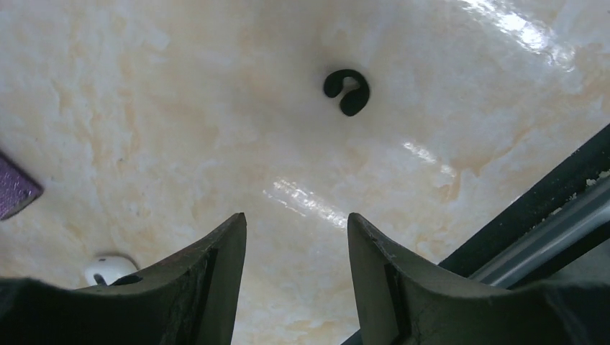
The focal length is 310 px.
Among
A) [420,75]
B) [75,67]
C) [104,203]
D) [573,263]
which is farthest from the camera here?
[104,203]

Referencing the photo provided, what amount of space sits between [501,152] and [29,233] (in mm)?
433

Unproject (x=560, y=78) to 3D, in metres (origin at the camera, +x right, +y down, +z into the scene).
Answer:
(0.130, -0.049, 0.156)

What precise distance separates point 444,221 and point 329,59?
0.130 metres

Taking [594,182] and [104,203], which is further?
[104,203]

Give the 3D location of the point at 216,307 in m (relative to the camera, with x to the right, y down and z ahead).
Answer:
(-0.027, 0.040, 0.094)

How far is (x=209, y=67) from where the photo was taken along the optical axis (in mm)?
195

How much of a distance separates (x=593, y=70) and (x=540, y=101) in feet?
0.080

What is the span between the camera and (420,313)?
0.059 meters

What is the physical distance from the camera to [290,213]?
9.20 inches

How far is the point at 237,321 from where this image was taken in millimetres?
312

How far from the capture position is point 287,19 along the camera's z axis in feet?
0.564

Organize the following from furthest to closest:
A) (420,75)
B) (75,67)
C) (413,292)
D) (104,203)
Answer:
(104,203) > (75,67) > (420,75) > (413,292)

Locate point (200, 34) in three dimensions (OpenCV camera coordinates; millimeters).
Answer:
(-63, -85, 187)

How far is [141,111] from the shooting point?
0.221 metres

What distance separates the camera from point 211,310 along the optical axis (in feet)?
0.291

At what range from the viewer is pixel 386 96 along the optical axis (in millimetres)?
180

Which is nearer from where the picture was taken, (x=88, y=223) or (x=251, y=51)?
(x=251, y=51)

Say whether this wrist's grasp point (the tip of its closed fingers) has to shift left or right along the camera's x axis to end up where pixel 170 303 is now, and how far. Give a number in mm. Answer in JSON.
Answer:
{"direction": "left", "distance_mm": 23}

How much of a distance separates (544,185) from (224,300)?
7.61 inches

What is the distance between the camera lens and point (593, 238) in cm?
18.7

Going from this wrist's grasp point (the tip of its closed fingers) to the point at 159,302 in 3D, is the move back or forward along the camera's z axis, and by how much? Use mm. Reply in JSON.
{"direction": "back", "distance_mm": 92}

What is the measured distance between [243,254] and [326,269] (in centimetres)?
13.1

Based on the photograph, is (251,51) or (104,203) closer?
(251,51)

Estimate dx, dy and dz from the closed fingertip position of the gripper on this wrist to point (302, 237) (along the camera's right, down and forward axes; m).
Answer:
(0.002, 0.028, 0.093)

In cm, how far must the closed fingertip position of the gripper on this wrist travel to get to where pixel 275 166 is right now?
7.6

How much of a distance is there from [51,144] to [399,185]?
0.917 feet
